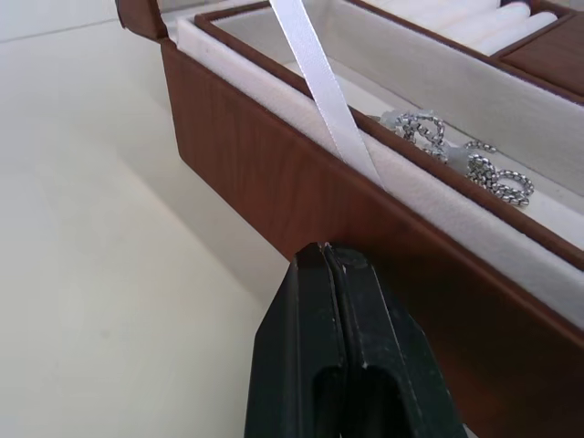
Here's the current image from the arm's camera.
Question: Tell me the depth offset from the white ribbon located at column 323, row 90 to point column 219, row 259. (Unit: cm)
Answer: 4.7 cm

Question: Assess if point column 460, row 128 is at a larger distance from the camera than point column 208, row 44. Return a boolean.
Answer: true

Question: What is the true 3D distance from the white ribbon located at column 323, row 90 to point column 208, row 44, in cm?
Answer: 4.5 cm

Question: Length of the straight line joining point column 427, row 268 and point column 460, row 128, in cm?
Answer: 7.3 cm

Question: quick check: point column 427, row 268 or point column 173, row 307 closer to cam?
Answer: point column 427, row 268

